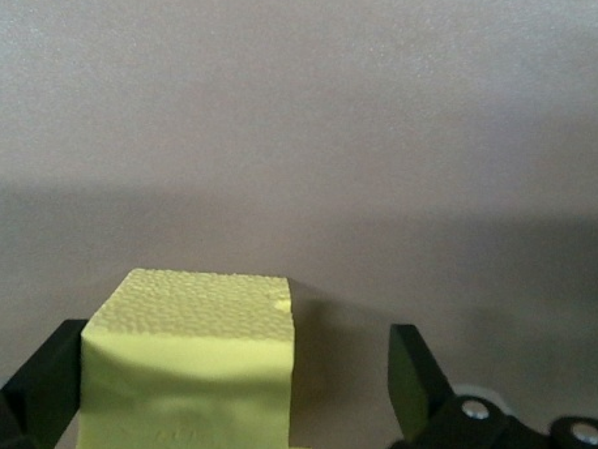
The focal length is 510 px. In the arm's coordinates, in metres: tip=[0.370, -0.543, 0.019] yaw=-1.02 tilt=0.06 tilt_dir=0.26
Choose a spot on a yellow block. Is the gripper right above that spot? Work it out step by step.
Yellow block: at (193, 368)
Going straight down, the gripper lands at: (241, 349)
Gap right in the image ~ -0.011 m
Gap up in the image ~ 0.008 m (as if seen from straight overhead; perspective puts the point's pixel below the landing spot)
Image right, in the arm's axes = (cos(yaw), sin(yaw)) = (cos(-1.02), sin(-1.02)) = (0.523, -0.852)
Image up, in the arm's axes = (-sin(yaw), cos(yaw)) = (0.852, 0.523)
Move = gap right * image right + gap up * image up = -0.011 * (0.523, -0.852) + 0.008 * (0.852, 0.523) = (0.001, 0.014) m
Target = tip + move = (0.370, -0.543) + (0.001, 0.014) = (0.371, -0.529) m
Distance to move = sqrt(0.001**2 + 0.014**2) = 0.014 m
Lined up (within 0.02 m)? 0.014 < 0.02, so yes
